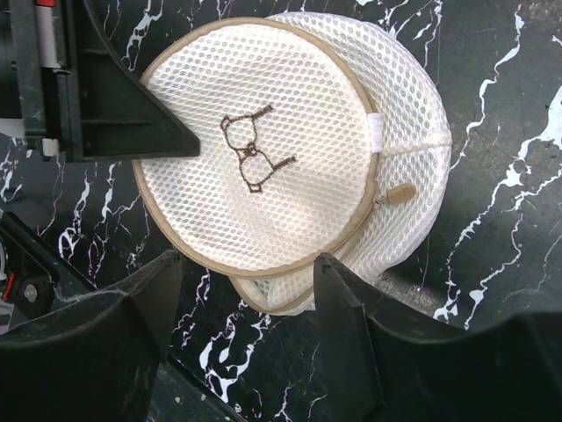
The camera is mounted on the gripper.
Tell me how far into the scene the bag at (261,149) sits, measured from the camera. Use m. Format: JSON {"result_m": 0.252}
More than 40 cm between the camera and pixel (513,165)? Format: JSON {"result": false}
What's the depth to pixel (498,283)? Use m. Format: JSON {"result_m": 0.219}
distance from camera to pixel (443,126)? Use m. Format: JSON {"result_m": 0.217}
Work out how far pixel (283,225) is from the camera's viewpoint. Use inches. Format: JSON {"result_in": 9.9}
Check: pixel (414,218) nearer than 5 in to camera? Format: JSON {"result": false}
